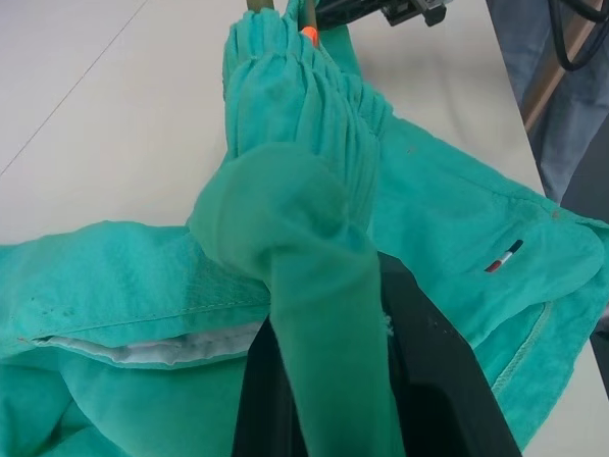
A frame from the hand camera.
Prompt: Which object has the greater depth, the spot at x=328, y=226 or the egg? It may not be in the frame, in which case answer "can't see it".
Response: can't see it

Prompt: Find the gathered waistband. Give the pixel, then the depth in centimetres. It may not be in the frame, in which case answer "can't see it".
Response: x=291, y=100, 10.0 centimeters

